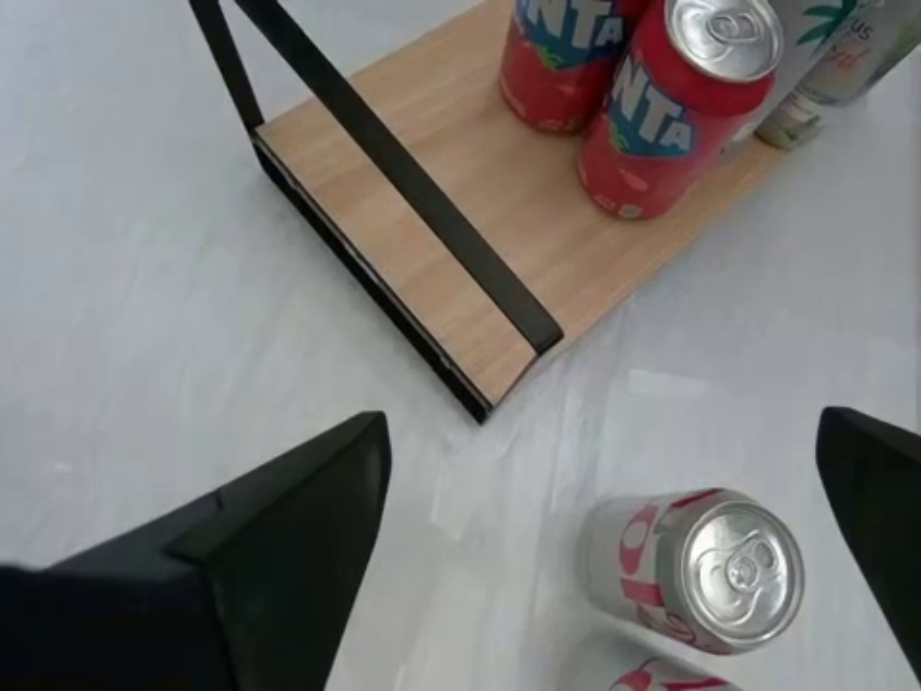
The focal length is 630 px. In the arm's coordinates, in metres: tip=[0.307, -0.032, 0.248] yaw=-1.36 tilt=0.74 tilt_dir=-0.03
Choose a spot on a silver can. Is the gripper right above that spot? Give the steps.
Silver can: pixel (710, 569)
Spot straight below the gripper: (464, 537)
Offset right in the picture ≈ 0.086 m
Offset up in the picture ≈ -0.016 m
Picture right, in the arm's axes = (cos(yaw), sin(yaw)) = (cos(-1.36), sin(-1.36)) = (0.209, -0.978)
Picture up, in the arm's axes = (-sin(yaw), cos(yaw)) = (0.978, 0.209)
Move = offset right × picture right + offset up × picture up = 0.086 × (0.209, -0.978) + (-0.016) × (0.978, 0.209) = (0.002, -0.087) m
Goal = tip + move = (0.307, -0.032) + (0.002, -0.087) = (0.309, -0.119) m
Length of the move = √(0.002² + (-0.087)²) = 0.087 m
Lined up (within 0.02 m)? 0.087 ≥ 0.02, so no
